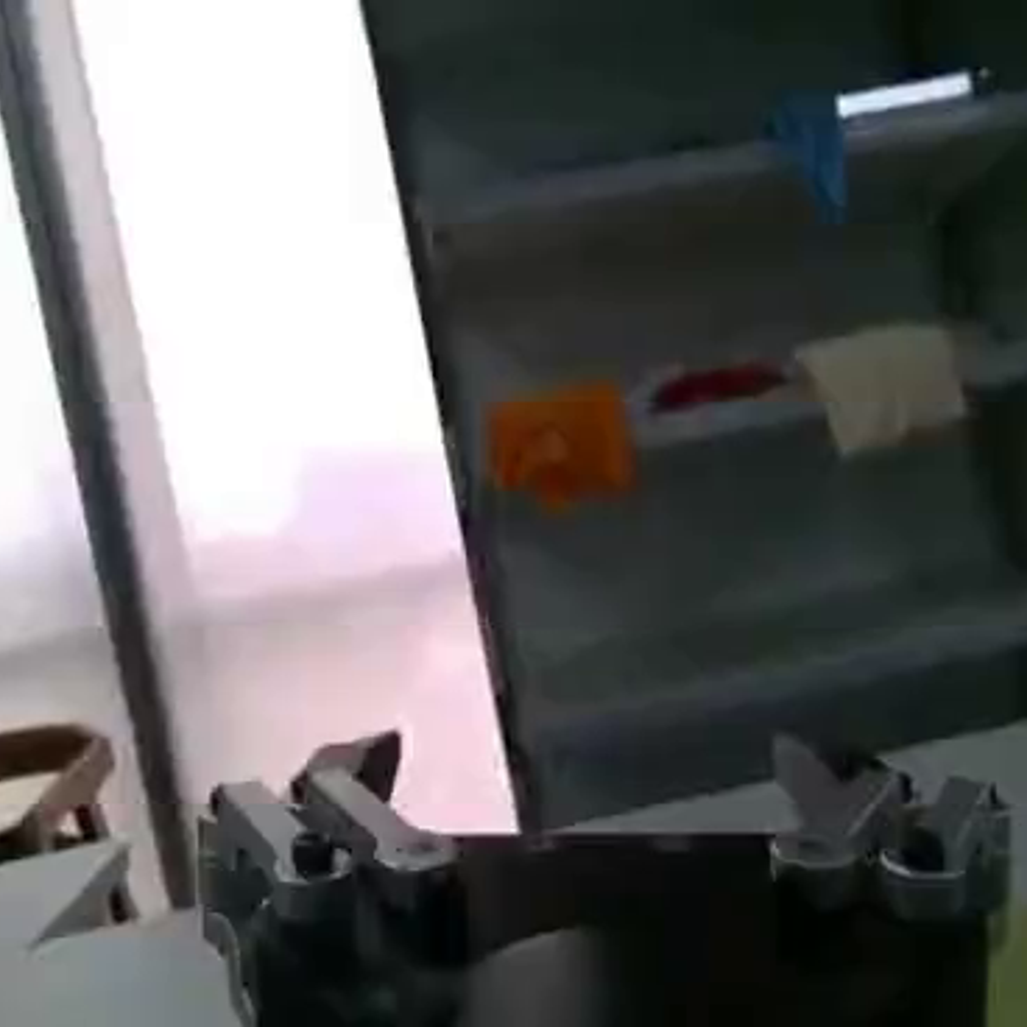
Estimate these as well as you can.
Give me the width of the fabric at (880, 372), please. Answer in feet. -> Roughly 0.6ft
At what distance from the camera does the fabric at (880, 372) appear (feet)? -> Roughly 4.0ft
